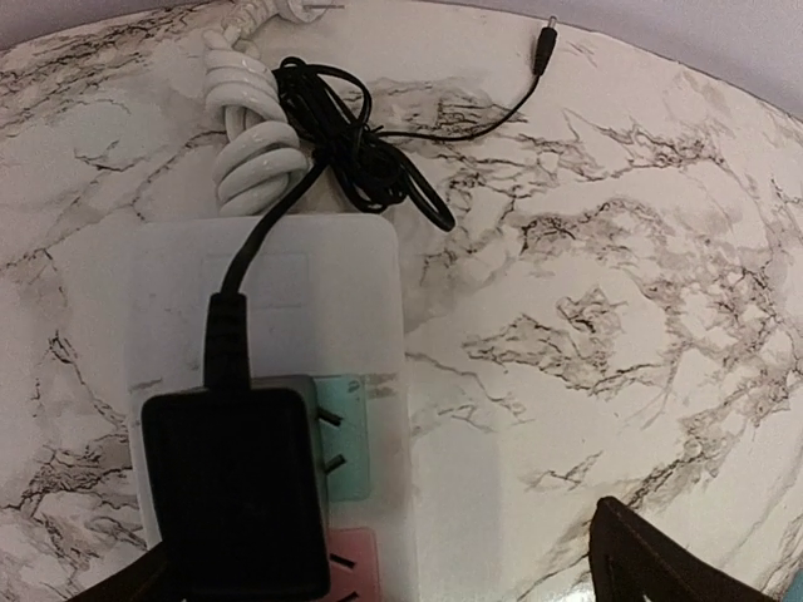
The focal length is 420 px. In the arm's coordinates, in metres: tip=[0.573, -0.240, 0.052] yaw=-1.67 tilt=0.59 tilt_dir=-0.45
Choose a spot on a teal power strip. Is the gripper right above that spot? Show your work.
Teal power strip: pixel (341, 394)
Where the gripper would land: (403, 512)
Offset right in the picture ≈ -0.015 m
Offset up in the picture ≈ 0.034 m
Picture right, in the arm's axes = (cos(yaw), sin(yaw)) = (cos(-1.67), sin(-1.67)) = (-0.099, -0.995)
Picture up, in the arm's axes = (-sin(yaw), cos(yaw)) = (0.995, -0.099)
Move = offset right · picture right + offset up · picture up = -0.015 · (-0.099, -0.995) + 0.034 · (0.995, -0.099) = (0.035, 0.012) m
Target = tip + move = (0.573, -0.240) + (0.035, 0.012) = (0.608, -0.228) m
Distance to move = √(0.035² + 0.012²) = 0.037 m
Lined up (within 0.02 m)? 0.037 ≥ 0.02, so no
